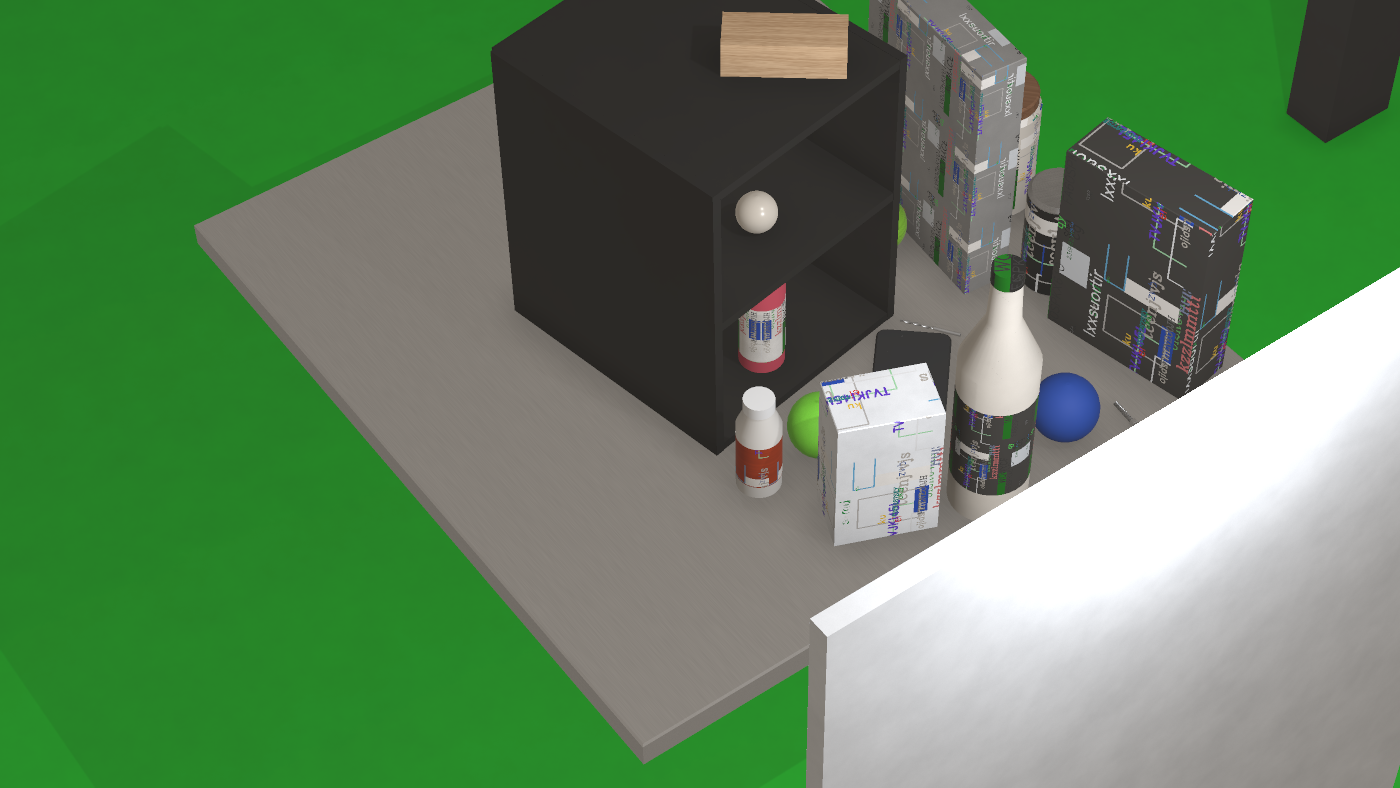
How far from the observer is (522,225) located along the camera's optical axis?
263.1 cm

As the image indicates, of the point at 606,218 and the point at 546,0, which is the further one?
the point at 546,0

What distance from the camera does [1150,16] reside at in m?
4.09

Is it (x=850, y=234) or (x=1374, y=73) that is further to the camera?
(x=1374, y=73)

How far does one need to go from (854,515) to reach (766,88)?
0.40 m

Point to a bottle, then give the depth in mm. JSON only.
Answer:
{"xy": [758, 444], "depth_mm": 2516}

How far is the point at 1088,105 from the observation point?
13.000 feet

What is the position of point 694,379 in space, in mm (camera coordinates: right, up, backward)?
(-5, 14, -2558)

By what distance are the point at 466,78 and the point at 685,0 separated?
1527 millimetres

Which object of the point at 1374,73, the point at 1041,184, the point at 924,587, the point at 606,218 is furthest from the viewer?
the point at 1374,73

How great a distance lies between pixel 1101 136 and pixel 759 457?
442 millimetres

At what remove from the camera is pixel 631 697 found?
2421mm

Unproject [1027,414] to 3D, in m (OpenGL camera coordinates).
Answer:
(0.293, -0.018, -2.450)

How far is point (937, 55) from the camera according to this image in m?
2.59

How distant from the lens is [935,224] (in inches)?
107.91

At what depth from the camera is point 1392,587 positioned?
248.9cm

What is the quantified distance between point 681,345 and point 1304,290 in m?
1.44

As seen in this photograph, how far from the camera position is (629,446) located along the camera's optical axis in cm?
261.9
